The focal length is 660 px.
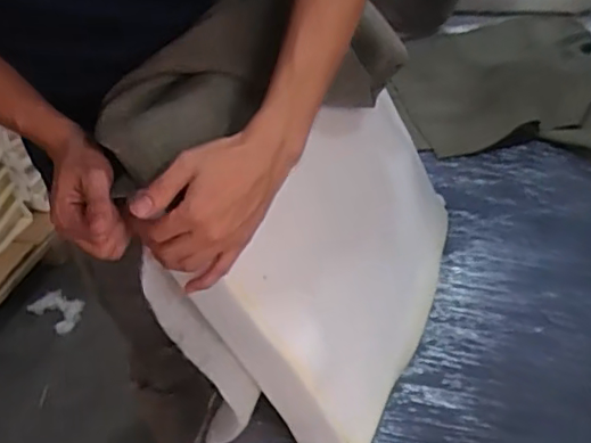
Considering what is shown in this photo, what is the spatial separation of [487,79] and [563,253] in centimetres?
43.5

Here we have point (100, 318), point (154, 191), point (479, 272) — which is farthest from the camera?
point (100, 318)

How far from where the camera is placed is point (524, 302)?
0.89 metres

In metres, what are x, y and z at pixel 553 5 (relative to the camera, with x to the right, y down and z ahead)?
(0.580, -0.487, 1.509)

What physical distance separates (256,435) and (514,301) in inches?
15.55

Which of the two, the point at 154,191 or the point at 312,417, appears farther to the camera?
the point at 312,417

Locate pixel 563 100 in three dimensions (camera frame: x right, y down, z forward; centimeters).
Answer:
(47.2, -21.4, 118.8)

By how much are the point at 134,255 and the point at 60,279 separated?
1130 mm

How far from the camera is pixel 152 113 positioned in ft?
1.91

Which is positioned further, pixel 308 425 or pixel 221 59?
pixel 308 425

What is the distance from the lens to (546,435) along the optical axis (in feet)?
2.42

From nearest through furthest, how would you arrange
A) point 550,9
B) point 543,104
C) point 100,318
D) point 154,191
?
point 154,191 < point 543,104 < point 550,9 < point 100,318

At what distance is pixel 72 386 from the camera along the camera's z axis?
153.1 cm

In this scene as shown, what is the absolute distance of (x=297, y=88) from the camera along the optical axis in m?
0.55

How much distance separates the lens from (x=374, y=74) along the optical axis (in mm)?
773

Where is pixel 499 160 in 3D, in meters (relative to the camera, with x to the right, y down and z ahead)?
(0.339, -0.103, 1.116)

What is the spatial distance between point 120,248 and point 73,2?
0.724ft

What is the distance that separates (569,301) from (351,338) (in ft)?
1.10

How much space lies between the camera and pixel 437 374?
2.652 feet

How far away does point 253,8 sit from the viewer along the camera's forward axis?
2.073ft

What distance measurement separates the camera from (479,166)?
1.11 meters

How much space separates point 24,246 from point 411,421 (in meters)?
1.43

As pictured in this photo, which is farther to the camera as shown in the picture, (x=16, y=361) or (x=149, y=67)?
(x=16, y=361)
